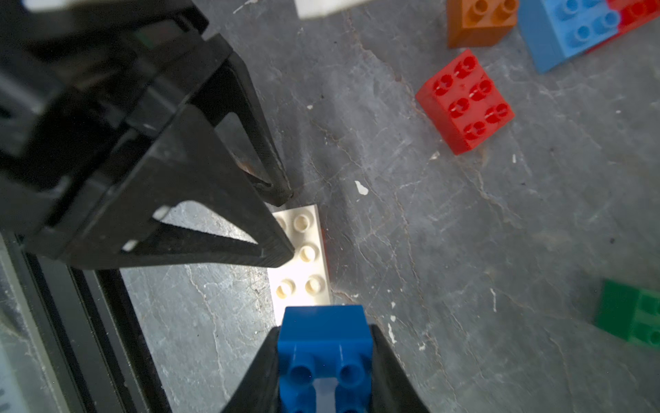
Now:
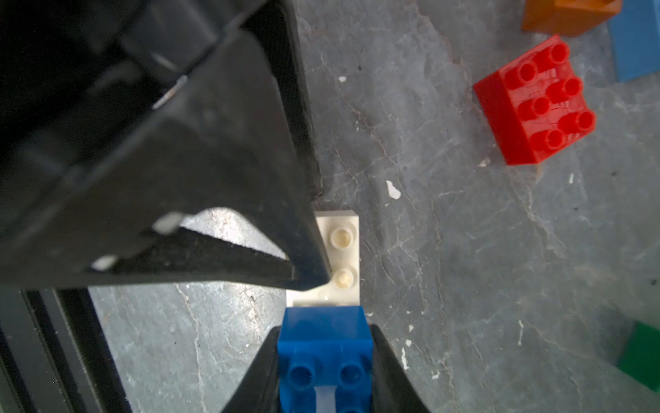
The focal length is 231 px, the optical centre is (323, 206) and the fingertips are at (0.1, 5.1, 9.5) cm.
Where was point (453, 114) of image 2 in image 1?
[402, 120]
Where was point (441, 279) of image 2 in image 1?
[414, 259]
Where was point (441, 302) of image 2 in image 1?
[416, 279]
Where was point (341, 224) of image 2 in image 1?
[300, 212]
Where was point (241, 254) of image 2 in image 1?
[222, 241]
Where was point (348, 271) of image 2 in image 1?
[309, 247]
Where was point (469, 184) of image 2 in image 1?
[425, 175]
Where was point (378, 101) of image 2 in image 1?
[340, 119]
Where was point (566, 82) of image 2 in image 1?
[480, 84]
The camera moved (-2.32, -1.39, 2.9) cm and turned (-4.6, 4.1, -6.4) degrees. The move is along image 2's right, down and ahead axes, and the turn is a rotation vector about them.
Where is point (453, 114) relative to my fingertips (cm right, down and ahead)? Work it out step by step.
Same point in image 1: (402, 120)
Lens distortion: small
With the camera's turn undone = (402, 120) rotated by (4.6, -4.1, 6.4) degrees = (396, 109)
Parallax in x = 396 − 453 = -57 px
Pixels from centre = 396 − 323 = 73 px
Depth = (focal length × move right − pixels from centre × move ahead) ÷ parallax = (231 × (-2.32) − 73 × 2.9) ÷ (-57) = (-535.92 − 211.7) ÷ (-57) = -747.62 ÷ (-57) = 13.1 cm
Right of the camera ≈ 7.4 cm
Down from the camera ≈ -4.9 cm
Offset = (right, down, depth) − fingertips = (7.4, -4.9, 13.1) − (0.1, 5.1, 9.5) = (7.3, -10.0, 3.6) cm
If I closed now, would that point be between the fingertips? no
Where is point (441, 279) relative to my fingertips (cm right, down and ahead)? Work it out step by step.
Same point in image 1: (414, 259)
Lens distortion: small
With the camera's turn undone = (414, 259) rotated by (4.6, -4.1, 6.4) degrees = (389, 247)
Parallax in x = 389 − 441 = -52 px
Pixels from centre = 389 − 323 = 66 px
Depth = (focal length × move right − pixels from centre × move ahead) ÷ parallax = (231 × (-2.32) − 66 × 2.9) ÷ (-52) = (-535.92 − 191.4) ÷ (-52) = -727.32 ÷ (-52) = 14.0 cm
Right of the camera ≈ 7.2 cm
Down from the camera ≈ 4.2 cm
Offset = (right, down, depth) − fingertips = (7.2, 4.2, 14.0) − (0.1, 5.1, 9.5) = (7.1, -0.9, 4.5) cm
If I closed now, would that point be between the fingertips? no
